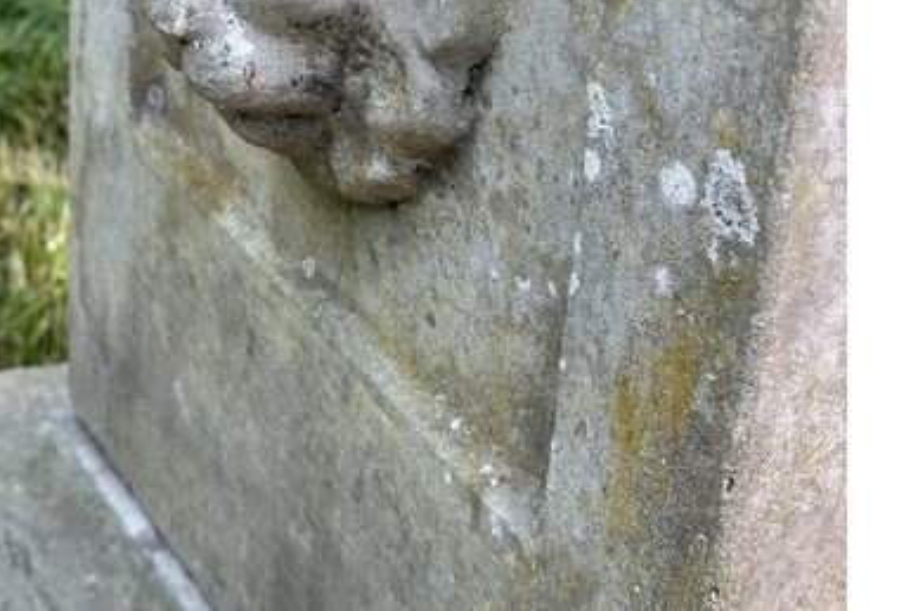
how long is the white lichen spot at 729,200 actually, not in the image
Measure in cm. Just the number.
2.2
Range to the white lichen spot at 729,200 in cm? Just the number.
71.4
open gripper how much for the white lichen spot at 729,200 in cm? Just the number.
1.3
